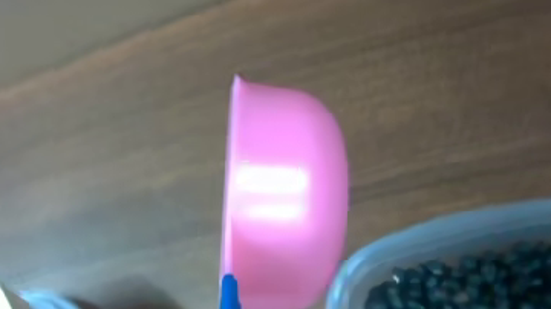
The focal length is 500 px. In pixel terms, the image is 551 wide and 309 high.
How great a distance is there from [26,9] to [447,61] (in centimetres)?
37.7

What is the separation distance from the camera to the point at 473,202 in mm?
331

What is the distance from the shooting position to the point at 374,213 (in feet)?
1.137

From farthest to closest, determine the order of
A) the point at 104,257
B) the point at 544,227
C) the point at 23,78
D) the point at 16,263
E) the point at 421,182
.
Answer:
the point at 23,78 → the point at 16,263 → the point at 104,257 → the point at 421,182 → the point at 544,227

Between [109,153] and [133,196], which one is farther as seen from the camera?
[109,153]

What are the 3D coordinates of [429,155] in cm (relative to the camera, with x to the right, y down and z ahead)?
(10.7, 0.1, 35.5)

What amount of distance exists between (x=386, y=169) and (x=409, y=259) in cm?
10.2

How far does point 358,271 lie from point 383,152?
0.419 feet

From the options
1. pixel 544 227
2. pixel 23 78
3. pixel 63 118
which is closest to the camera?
pixel 544 227

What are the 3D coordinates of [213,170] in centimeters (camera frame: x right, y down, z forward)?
(-5.1, 1.3, 40.2)

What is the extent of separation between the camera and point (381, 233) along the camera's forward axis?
1.112ft

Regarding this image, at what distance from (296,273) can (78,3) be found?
42.3 cm

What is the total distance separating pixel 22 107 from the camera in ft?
1.671

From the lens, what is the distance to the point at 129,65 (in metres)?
0.487

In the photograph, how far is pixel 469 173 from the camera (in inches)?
13.40

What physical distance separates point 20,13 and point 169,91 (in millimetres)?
163

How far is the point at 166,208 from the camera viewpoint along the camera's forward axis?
15.71 inches

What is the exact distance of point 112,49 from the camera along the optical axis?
506mm

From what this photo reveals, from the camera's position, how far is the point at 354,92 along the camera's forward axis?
0.397 meters

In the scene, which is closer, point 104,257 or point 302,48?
point 104,257

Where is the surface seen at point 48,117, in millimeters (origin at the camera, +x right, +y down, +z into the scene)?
(-230, -38, 491)

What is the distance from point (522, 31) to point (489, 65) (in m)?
0.035
